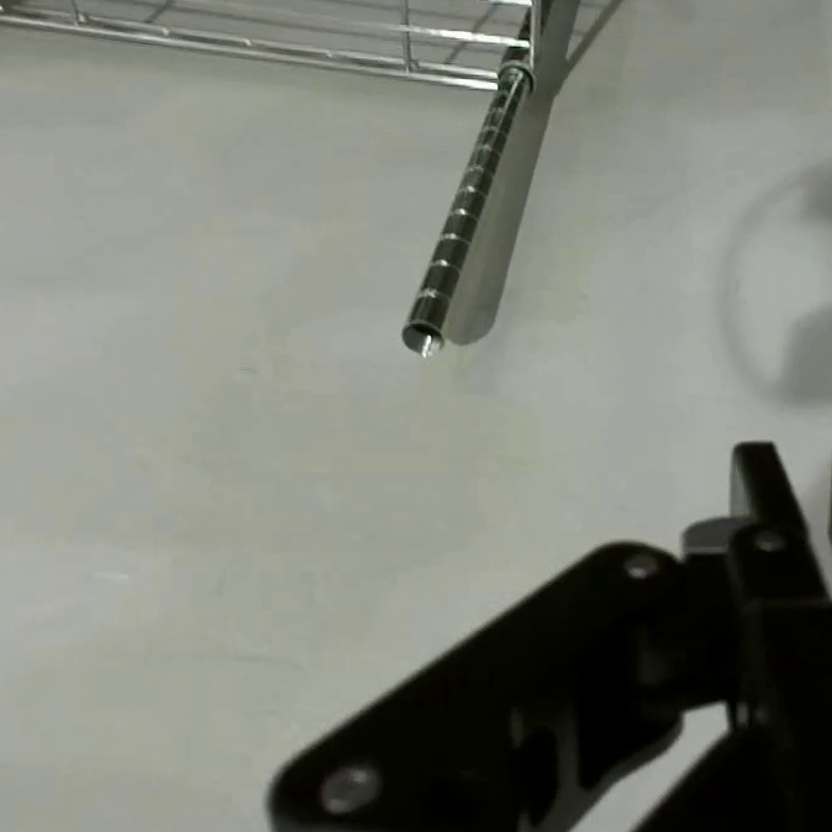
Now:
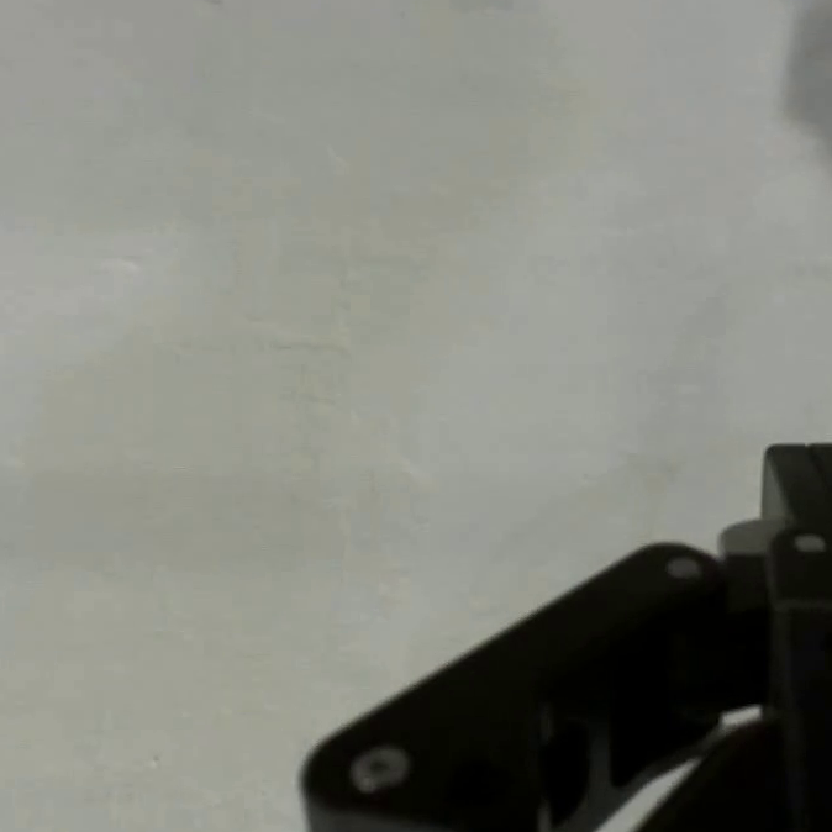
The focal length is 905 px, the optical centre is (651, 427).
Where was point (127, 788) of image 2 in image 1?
out of view
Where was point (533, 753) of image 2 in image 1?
on the gripper
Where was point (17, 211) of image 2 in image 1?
[43, 523]
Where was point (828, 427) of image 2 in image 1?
hidden
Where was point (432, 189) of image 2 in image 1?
[411, 532]
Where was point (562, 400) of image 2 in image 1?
hidden
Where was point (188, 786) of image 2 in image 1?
out of view
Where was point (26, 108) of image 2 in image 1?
[77, 440]
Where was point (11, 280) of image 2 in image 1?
[19, 582]
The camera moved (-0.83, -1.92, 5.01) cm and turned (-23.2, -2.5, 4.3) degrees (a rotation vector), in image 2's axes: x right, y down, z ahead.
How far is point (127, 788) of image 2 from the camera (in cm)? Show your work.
Match in image 1: out of view, so can't triangulate
Estimated depth ≈ 28.5 cm
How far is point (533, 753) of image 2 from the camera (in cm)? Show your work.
Match in image 1: it moves with the camera, so can't triangulate
Estimated depth ≈ 9.3 cm
